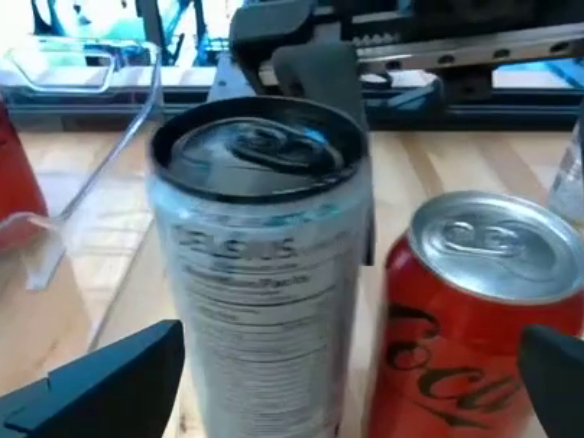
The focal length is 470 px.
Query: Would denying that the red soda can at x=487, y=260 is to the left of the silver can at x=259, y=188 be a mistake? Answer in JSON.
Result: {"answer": "no"}
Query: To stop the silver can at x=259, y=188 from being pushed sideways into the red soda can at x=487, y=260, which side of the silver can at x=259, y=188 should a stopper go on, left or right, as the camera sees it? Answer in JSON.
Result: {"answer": "right"}
